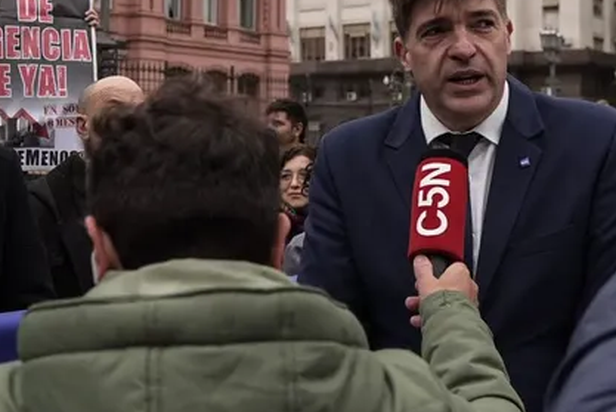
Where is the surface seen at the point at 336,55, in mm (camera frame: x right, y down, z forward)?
(1578, -8474, 54369)

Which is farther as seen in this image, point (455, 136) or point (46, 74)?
point (46, 74)

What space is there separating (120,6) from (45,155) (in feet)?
79.9

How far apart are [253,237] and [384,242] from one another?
1061 millimetres

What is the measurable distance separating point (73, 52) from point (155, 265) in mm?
6610

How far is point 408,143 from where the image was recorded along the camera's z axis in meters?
2.52

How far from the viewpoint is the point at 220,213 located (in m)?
1.35

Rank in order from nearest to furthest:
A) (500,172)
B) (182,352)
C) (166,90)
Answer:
(182,352), (166,90), (500,172)

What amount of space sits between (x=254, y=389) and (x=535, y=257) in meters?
1.28

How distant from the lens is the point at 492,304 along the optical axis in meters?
2.34

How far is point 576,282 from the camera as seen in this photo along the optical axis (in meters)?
2.36

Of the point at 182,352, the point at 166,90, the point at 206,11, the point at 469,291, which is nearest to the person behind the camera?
the point at 182,352

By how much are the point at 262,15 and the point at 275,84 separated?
2627mm

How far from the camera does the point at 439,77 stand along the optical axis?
2.45m

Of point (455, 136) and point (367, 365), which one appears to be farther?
point (455, 136)

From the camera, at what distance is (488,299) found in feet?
7.69

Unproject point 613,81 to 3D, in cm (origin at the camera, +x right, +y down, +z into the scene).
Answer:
(1593, -649, 5064)

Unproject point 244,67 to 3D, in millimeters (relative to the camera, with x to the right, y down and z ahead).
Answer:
(-2281, -5002, 34834)

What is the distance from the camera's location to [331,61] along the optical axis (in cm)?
5396

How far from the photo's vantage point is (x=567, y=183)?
2.37 meters

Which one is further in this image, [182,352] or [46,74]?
[46,74]

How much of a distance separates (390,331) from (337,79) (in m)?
51.8

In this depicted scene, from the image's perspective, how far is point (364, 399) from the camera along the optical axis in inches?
49.7
